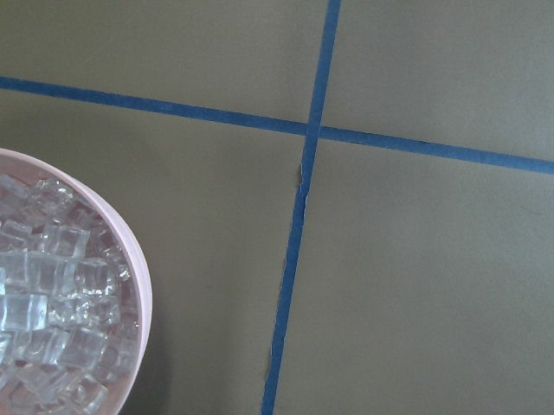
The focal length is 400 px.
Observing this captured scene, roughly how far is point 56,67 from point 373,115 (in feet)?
0.863

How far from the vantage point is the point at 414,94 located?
324mm

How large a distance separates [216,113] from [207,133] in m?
0.018

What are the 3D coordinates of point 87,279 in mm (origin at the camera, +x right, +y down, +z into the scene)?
(-130, 50, 274)

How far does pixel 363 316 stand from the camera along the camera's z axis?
1.066ft

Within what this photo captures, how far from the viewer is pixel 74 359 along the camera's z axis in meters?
0.265

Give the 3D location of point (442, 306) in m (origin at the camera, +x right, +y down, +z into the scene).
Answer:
(0.133, 0.081, 0.324)

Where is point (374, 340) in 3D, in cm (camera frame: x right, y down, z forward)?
(7.8, 10.9, 32.5)

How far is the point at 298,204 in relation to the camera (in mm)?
325

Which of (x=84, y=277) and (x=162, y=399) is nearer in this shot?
(x=84, y=277)

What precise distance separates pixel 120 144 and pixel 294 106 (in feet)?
0.477

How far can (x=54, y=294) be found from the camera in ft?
0.872

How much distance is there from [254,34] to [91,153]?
0.166m

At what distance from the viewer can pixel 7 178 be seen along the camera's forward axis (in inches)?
10.91

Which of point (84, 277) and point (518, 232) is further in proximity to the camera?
point (518, 232)

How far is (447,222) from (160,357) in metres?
0.257

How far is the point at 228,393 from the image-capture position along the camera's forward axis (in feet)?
1.069

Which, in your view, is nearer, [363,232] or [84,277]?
[84,277]

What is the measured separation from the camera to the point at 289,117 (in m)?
0.326

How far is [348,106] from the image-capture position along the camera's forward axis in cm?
32.5

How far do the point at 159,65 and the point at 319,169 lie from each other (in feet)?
0.512
